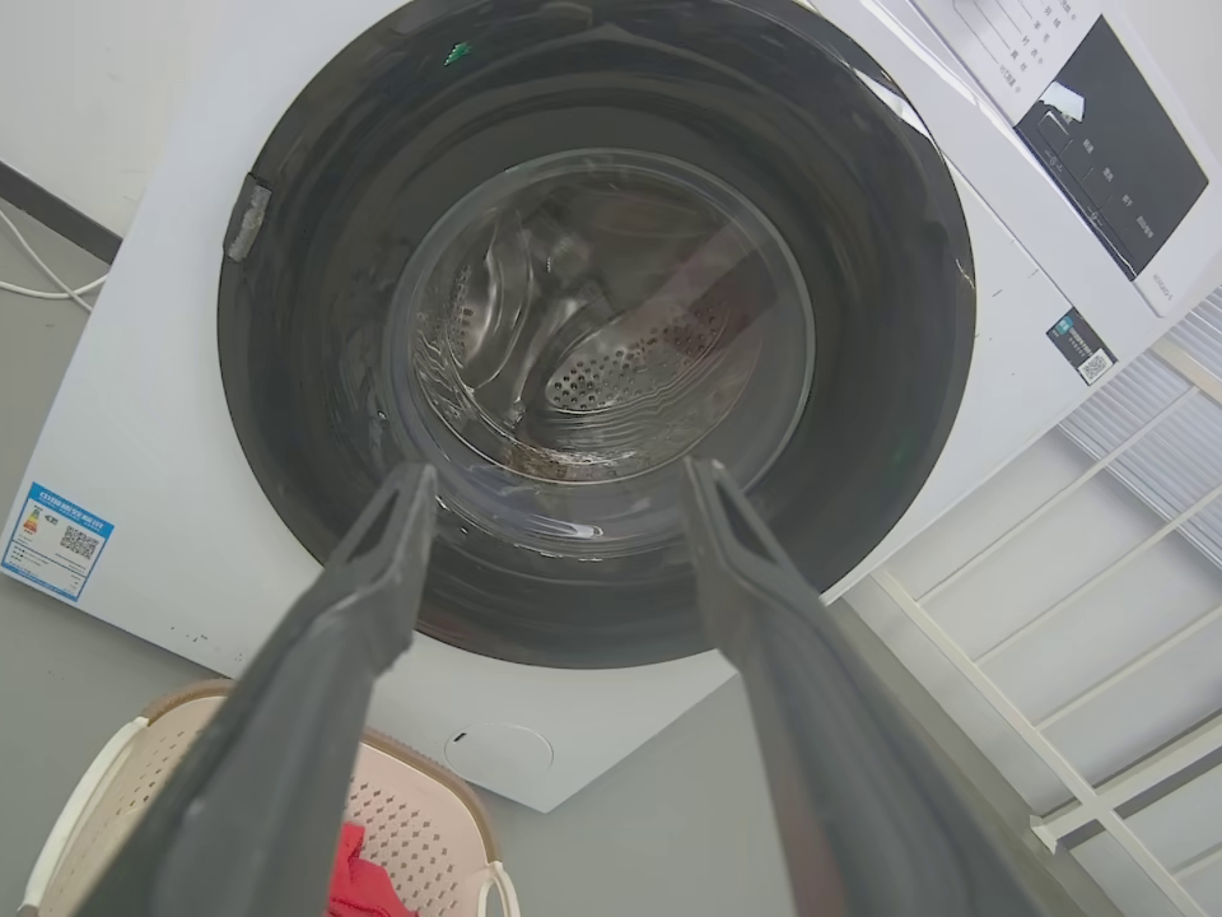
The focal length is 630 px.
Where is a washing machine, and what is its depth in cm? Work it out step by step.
Pixel: (559, 243)
Opposite edges: (176, 128), (986, 478)
Apparent size = √((986 - 176)² + (478 - 128)²) = 882 px
Physical size ≈ 61.7 cm
Distance = focal length × physical size / apparent size = 630 × 61.7 / 882 = 44.1 cm
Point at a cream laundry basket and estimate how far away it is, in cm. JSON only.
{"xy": [413, 804], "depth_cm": 53.5}
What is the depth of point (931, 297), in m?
0.38
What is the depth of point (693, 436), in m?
0.52
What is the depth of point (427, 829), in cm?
53.3
